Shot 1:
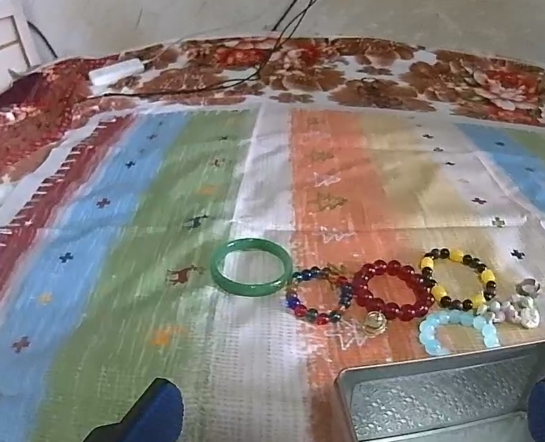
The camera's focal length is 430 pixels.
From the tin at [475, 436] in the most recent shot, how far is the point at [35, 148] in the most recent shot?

77.9 cm.

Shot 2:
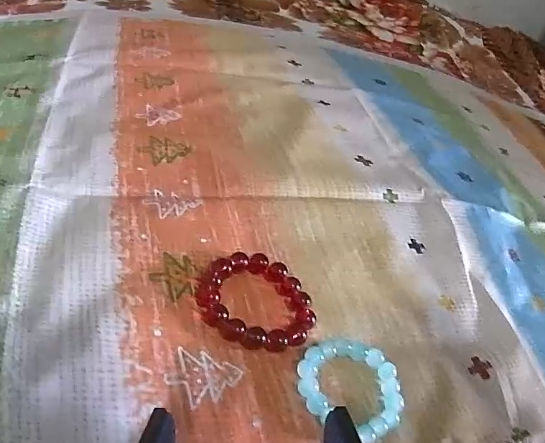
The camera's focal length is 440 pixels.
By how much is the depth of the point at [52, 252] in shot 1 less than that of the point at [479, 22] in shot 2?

71.8 cm.

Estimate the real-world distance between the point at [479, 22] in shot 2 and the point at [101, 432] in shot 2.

138.5 cm.

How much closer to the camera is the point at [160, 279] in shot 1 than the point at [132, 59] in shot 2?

11.0 cm.

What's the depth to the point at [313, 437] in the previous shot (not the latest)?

23.4 cm.

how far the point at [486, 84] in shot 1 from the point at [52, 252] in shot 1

102.9 cm.

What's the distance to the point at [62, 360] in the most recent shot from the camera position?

20.1 cm.

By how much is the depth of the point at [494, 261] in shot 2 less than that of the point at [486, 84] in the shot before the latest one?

57.2 cm.

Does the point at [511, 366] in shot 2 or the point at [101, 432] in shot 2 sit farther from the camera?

The point at [511, 366] in shot 2.

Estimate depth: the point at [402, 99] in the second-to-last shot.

90.1 cm.

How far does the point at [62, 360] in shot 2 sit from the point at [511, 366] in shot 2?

30.2 cm.

